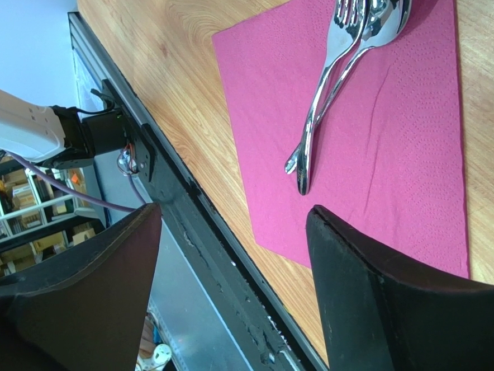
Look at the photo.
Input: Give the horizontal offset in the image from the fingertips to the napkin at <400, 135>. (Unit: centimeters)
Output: Right: 9.2 centimeters.
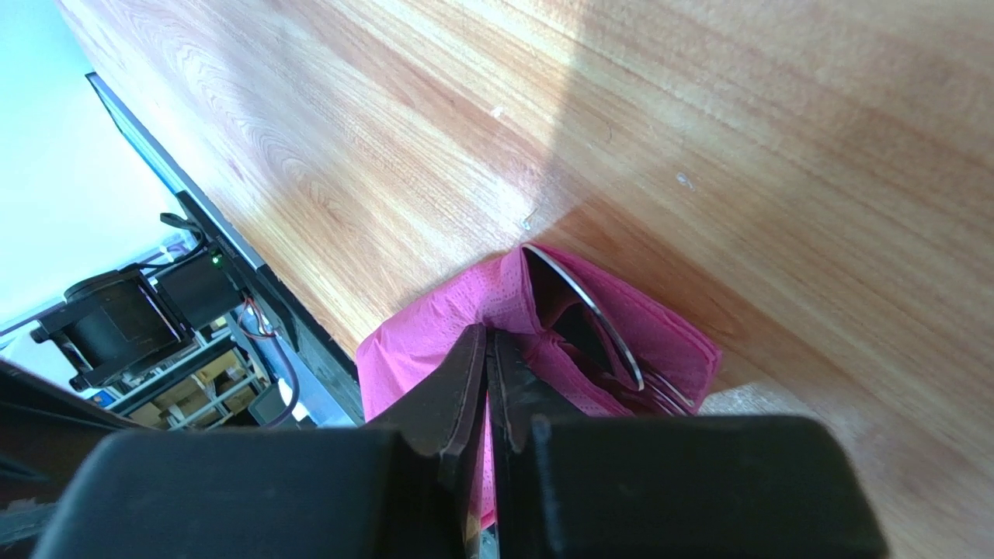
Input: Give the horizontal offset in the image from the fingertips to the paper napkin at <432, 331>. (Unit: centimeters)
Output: Left: 1.8 centimeters.
